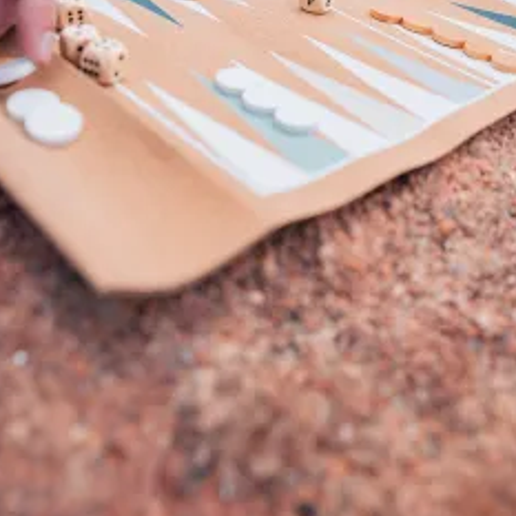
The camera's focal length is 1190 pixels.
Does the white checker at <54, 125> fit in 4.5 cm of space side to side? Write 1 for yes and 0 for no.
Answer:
1
